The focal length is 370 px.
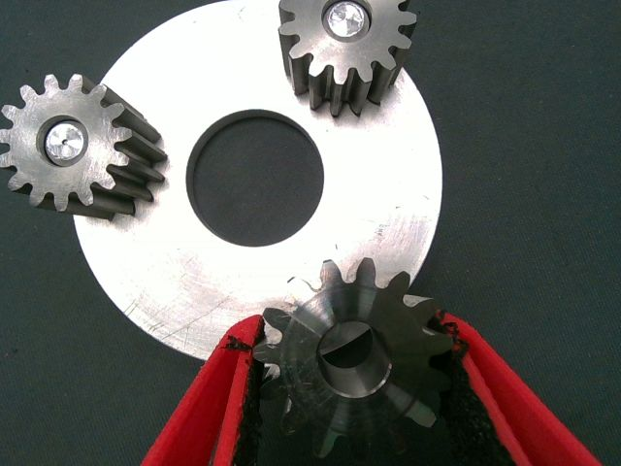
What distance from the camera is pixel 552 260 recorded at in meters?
0.148

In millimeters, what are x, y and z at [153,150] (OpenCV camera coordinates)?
(-57, -27, 130)

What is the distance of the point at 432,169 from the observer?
0.142 metres

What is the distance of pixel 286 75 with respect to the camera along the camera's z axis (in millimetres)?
143

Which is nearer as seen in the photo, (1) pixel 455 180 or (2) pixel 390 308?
(2) pixel 390 308

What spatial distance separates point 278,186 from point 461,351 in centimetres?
9.3

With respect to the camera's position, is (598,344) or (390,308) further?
(598,344)

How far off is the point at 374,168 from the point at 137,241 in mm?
93

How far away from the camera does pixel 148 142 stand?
0.126 metres

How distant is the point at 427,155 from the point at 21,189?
13.7cm

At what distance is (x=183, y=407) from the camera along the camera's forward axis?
0.066 metres

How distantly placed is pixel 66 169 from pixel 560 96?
0.614 ft

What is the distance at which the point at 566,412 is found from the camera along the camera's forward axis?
14.4 centimetres

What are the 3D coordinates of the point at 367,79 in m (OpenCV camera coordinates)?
(0.016, -0.046, 0.115)

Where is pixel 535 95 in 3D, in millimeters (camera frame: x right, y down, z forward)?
(91, -55, 154)

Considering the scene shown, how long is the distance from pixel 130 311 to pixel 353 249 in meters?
0.086

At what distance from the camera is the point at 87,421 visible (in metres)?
0.141

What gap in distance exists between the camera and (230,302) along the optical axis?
0.138 m

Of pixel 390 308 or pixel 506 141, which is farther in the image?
pixel 506 141

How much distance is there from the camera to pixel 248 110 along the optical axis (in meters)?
0.143

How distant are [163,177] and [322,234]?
2.50 inches
